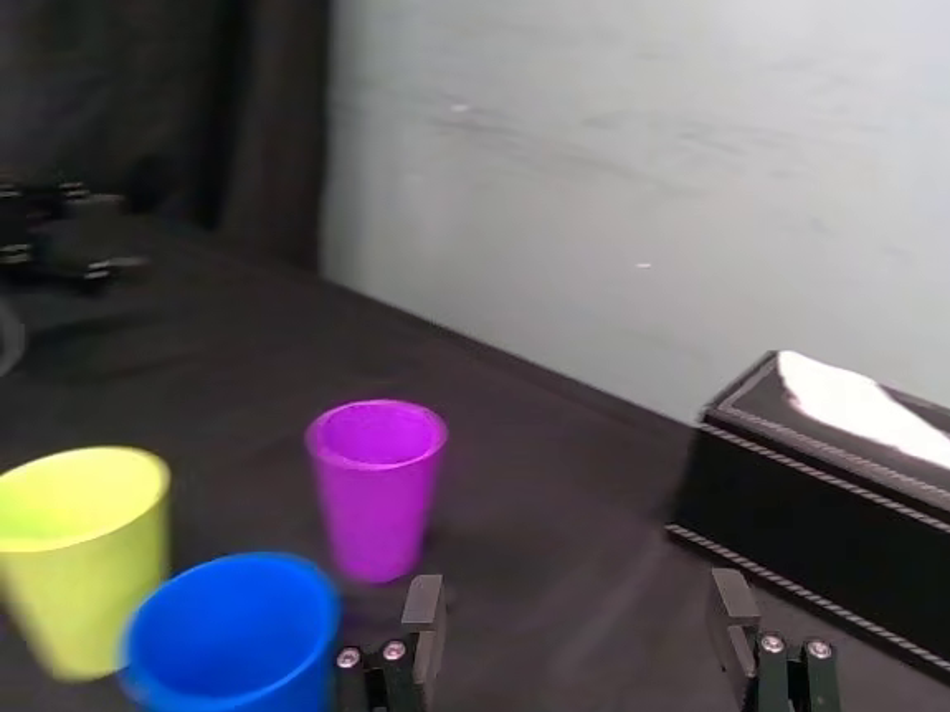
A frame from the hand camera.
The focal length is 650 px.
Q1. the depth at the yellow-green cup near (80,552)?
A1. 236 millimeters.

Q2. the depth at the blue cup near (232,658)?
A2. 249 millimeters.

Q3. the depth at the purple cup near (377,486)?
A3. 305 millimeters.

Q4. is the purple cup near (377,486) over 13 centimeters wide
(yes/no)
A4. No.

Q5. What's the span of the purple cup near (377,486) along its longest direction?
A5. 96 millimeters.

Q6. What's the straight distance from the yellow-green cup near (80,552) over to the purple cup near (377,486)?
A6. 116 millimeters.

